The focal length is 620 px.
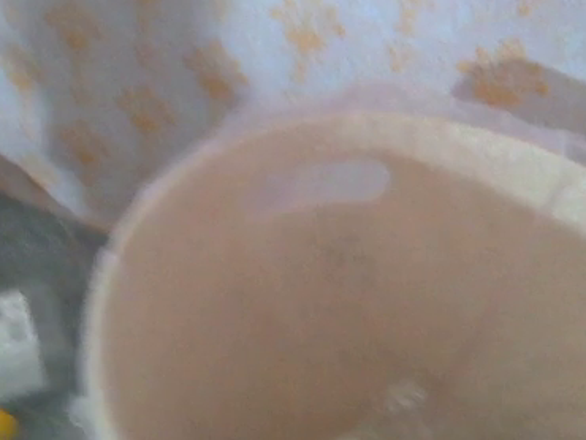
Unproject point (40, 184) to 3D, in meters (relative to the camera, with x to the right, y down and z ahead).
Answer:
(-0.276, -0.039, 0.679)

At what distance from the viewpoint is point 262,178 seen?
307 millimetres

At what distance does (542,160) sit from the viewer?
1.013 feet

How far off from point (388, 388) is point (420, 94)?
210mm

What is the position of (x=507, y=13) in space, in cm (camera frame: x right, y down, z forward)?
(13.6, -13.1, 38.7)

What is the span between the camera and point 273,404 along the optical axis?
41.5 cm

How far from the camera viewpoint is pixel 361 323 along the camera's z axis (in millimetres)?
406

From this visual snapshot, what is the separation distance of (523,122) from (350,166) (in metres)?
0.161

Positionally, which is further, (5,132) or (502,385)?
(5,132)

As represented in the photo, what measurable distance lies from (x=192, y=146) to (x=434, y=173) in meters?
0.283

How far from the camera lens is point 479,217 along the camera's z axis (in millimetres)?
338

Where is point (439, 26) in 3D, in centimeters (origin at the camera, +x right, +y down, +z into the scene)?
(9.8, -13.0, 40.9)

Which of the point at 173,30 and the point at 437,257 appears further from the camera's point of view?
the point at 173,30

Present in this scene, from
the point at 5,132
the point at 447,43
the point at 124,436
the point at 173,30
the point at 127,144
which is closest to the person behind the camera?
the point at 124,436

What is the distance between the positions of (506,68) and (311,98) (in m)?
0.148

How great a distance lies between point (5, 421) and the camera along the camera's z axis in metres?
0.448

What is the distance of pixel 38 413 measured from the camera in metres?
0.499

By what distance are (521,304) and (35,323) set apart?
0.371m

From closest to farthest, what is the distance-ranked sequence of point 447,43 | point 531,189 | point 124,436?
1. point 124,436
2. point 531,189
3. point 447,43

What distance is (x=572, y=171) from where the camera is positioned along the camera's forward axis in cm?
30.4

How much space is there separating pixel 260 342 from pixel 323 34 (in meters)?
0.224

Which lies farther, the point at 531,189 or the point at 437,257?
the point at 437,257

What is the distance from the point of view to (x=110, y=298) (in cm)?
21.4
